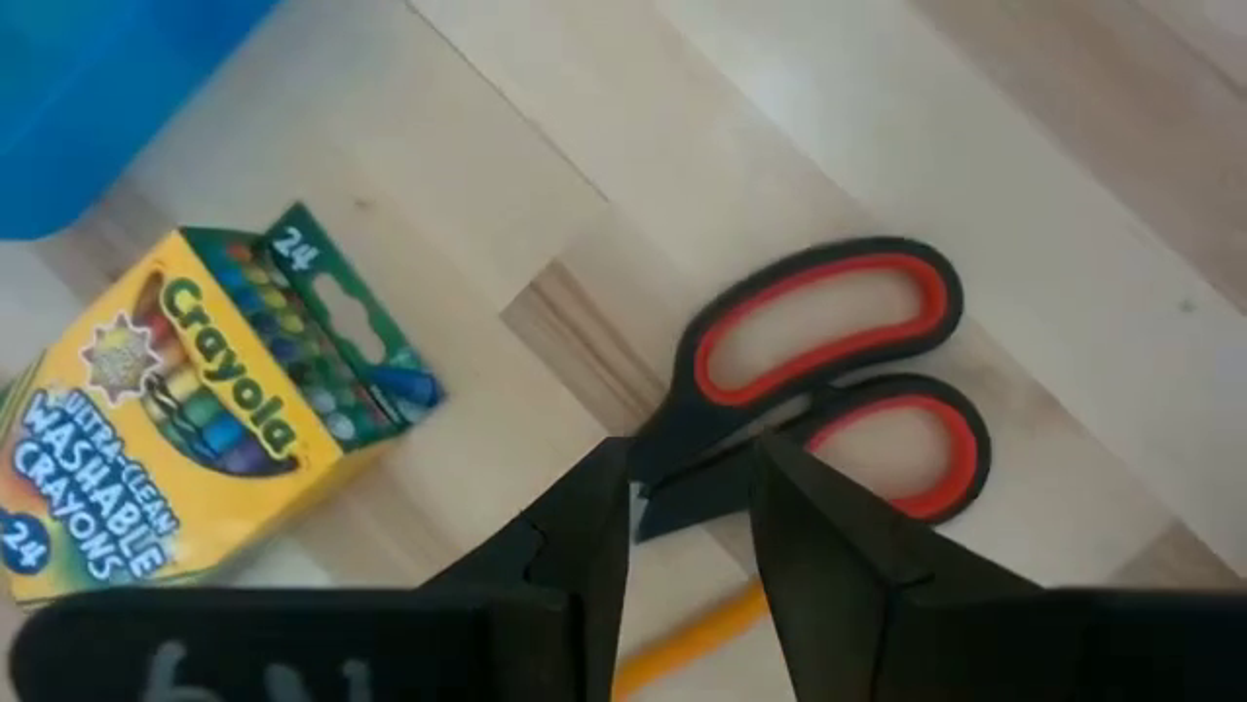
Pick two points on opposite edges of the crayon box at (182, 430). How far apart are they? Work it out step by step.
Physical size ≈ 7.3 cm
Endpoints: (92, 306), (261, 537)
Size in the image = √((261 − 92)² + (537 − 306)²) = 286 px
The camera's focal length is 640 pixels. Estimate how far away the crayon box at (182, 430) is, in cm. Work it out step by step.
Depth = focal length × physical size / size in the image = 640 × 7.3 / 286 = 16.3 cm
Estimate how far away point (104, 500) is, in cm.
16.0
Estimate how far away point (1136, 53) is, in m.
0.15
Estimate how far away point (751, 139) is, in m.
0.17
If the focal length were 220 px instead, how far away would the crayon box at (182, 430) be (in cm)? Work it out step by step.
Depth = focal length × physical size / size in the image = 220 × 7.3 / 286 = 5.6 cm
